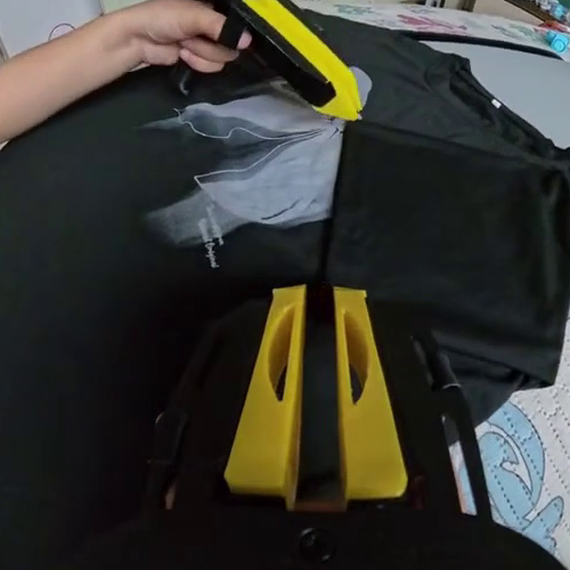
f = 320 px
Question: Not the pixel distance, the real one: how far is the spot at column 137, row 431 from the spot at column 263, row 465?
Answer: 6.2 inches

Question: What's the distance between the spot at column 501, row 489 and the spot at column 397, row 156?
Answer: 11.3 inches

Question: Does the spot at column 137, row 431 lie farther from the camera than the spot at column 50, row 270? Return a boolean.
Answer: False

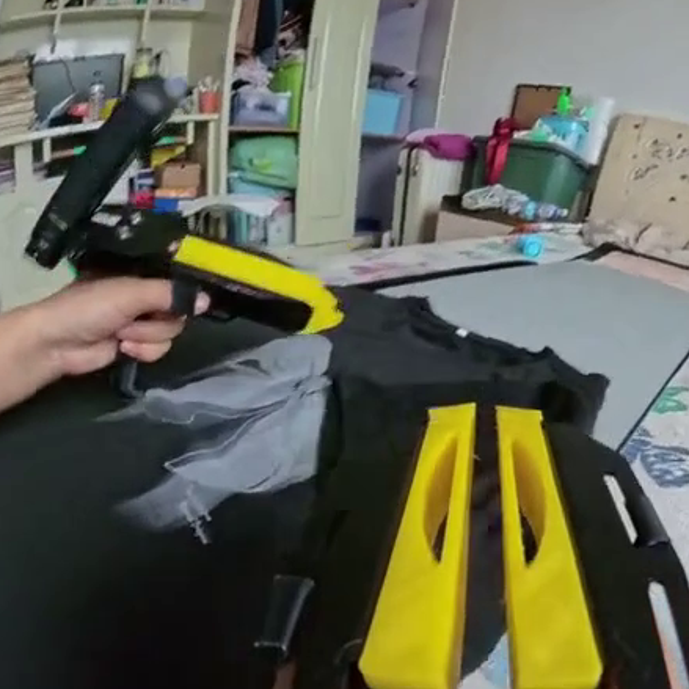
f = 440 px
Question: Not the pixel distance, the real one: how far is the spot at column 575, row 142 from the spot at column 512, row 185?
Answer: 16.7 inches

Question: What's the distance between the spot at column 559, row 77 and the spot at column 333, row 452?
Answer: 109.1 inches

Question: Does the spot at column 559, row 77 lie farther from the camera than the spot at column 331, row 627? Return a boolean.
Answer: True

